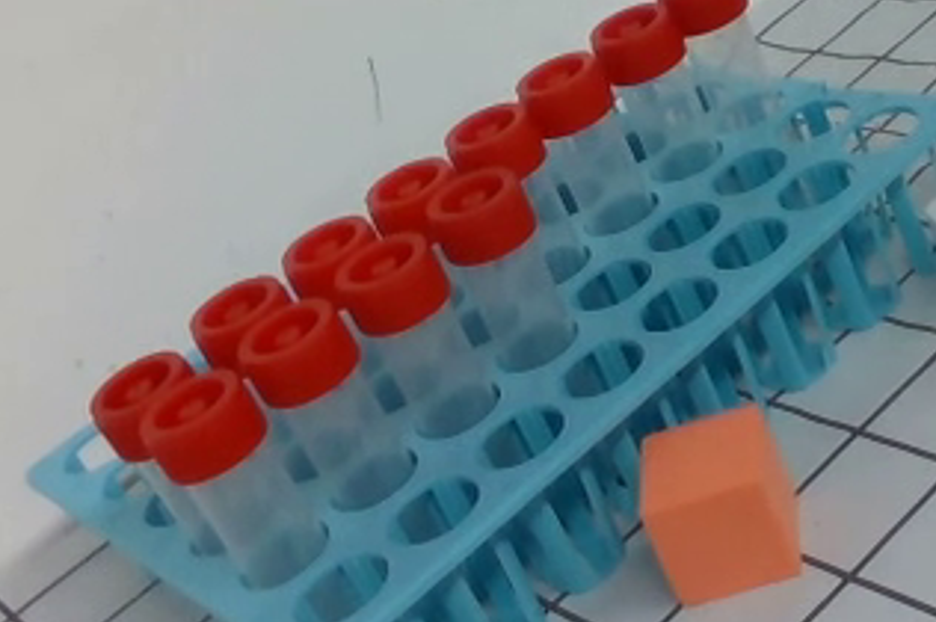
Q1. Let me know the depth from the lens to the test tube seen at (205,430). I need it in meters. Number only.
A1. 0.460

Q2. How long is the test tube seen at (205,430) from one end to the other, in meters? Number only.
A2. 0.060

